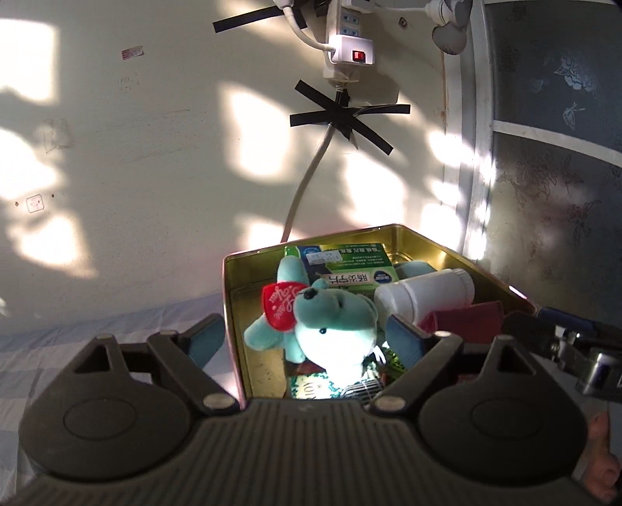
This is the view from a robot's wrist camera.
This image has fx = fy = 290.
farthest of the surface at 340,298 and the surface at 195,34 - the surface at 195,34
depth margin the surface at 165,290 over the surface at 444,355 - 36 cm
distance camera to the surface at 327,211 - 50 cm
range to the surface at 287,190 - 46 cm
measured depth of the surface at 478,268 - 33 cm
